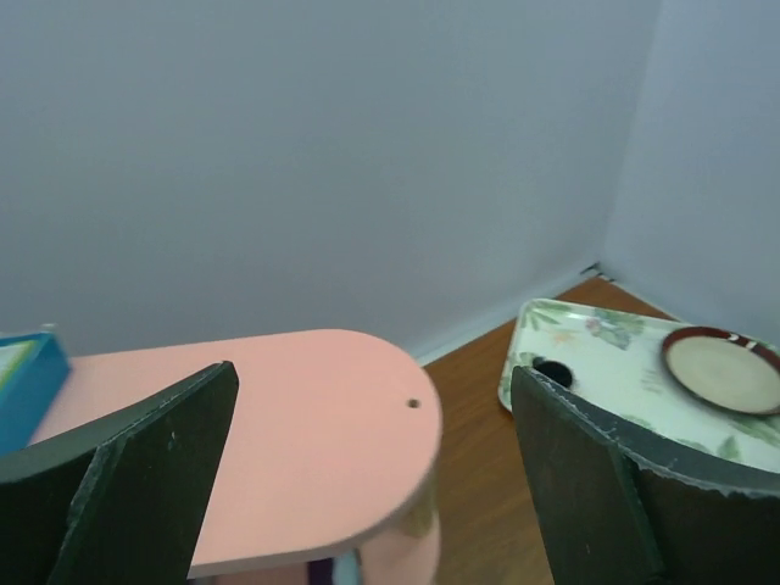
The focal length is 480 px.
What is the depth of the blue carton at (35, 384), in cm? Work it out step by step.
True size ~ 7.0 cm
Opposite edges: (35, 333), (35, 430)
Apparent size = 430 - 333 = 97 px
Distance from the camera = focal length * true size / apparent size = 480 * 7.0 / 97 = 34.6 cm
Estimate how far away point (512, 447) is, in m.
0.71
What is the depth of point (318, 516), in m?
0.27
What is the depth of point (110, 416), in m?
0.10
